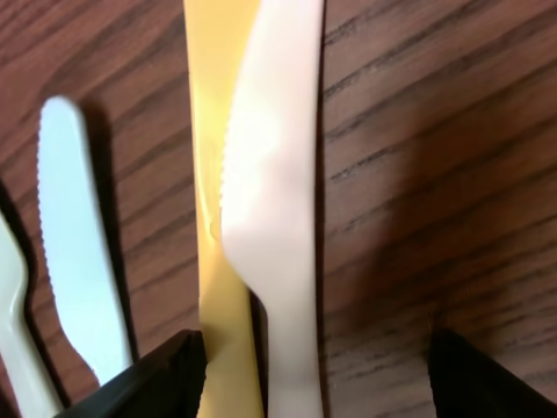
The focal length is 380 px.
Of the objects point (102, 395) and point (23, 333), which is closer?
point (102, 395)

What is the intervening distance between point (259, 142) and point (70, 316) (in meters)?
0.081

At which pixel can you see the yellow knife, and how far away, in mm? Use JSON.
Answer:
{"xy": [209, 139], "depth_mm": 95}

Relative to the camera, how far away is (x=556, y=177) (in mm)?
77

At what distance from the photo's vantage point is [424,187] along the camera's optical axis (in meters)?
0.085

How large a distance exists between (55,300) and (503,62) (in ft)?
0.449

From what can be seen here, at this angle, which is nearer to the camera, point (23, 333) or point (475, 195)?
point (475, 195)

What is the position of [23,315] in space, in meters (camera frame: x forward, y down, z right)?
(0.127, 0.034, -0.081)

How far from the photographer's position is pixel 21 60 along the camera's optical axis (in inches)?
4.26

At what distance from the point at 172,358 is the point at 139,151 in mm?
54

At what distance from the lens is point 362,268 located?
3.68 inches

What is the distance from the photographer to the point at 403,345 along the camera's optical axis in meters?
0.095

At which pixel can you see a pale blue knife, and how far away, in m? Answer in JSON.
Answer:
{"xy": [77, 256], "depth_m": 0.113}

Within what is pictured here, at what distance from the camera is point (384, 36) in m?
0.081

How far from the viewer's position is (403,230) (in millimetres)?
89

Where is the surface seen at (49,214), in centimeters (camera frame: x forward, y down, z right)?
(11.0, 0.1, -6.3)

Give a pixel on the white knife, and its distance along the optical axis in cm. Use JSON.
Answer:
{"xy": [279, 174], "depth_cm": 9.0}

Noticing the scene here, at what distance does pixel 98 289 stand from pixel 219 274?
40 mm

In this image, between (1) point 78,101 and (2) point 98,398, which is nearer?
(2) point 98,398

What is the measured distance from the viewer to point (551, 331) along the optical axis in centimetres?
8.4
